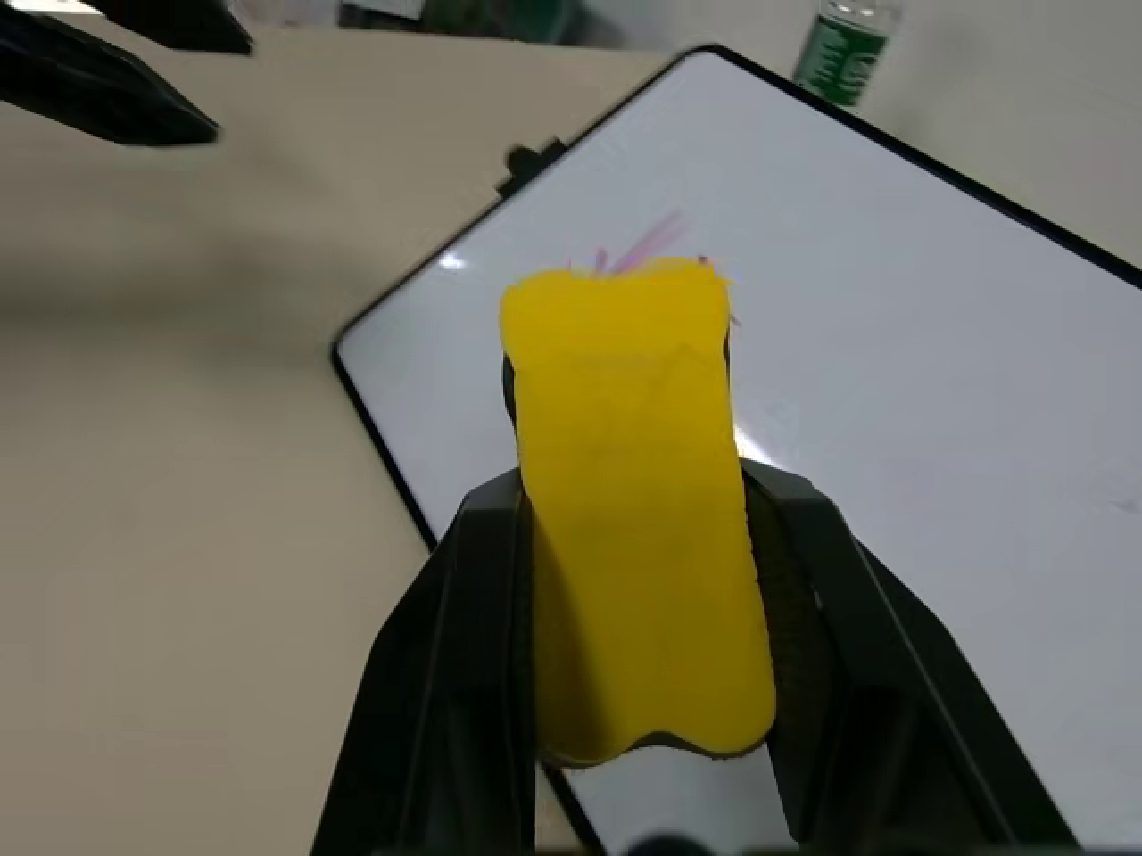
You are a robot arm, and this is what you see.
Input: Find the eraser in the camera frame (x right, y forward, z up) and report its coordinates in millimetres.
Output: 9, 84, -10
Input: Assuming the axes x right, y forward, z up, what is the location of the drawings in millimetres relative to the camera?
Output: 30, 247, 63
